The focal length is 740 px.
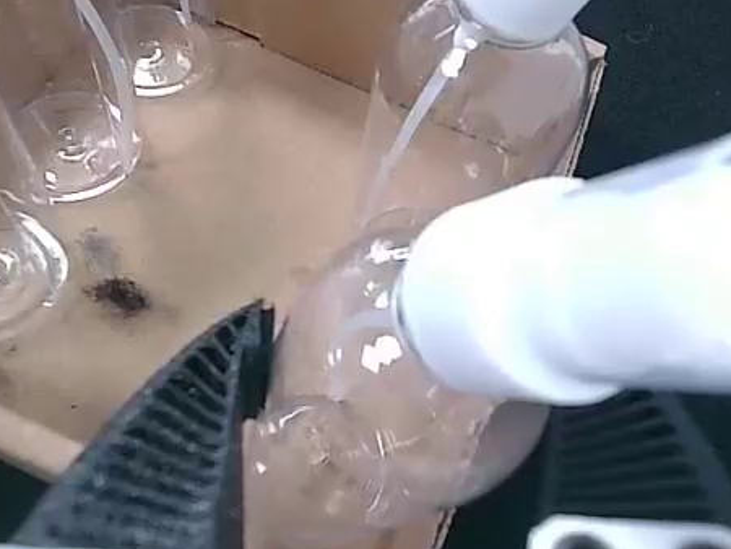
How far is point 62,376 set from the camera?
0.19m

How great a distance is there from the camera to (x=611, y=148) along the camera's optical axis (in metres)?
0.24

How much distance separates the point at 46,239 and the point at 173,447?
5.16 inches

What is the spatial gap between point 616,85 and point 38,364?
0.657ft

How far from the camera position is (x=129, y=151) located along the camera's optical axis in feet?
0.70

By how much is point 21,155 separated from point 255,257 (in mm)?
69

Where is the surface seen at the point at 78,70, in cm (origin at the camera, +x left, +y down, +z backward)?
(8.5, -6.1, -21.9)

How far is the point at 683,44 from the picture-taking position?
263 millimetres

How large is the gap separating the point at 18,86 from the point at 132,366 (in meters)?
0.09

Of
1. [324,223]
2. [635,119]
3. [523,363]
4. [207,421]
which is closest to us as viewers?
[523,363]

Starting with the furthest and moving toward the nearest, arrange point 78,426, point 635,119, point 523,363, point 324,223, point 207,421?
point 635,119 > point 324,223 > point 78,426 > point 207,421 > point 523,363

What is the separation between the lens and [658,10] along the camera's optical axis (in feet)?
0.89

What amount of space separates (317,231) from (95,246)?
0.197ft

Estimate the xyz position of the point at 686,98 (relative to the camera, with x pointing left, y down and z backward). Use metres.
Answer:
(-0.112, -0.062, -0.252)

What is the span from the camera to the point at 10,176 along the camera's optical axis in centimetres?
20.5

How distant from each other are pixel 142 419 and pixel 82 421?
10.2 centimetres

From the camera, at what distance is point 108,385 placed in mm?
188

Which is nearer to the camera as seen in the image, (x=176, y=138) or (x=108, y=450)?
(x=108, y=450)

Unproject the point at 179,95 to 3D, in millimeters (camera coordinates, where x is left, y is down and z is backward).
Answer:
(57, -55, -227)

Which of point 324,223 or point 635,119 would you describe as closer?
point 324,223

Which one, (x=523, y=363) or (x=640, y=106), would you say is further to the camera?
(x=640, y=106)

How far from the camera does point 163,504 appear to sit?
0.269 ft

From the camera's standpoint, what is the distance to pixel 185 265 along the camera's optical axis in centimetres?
20.2
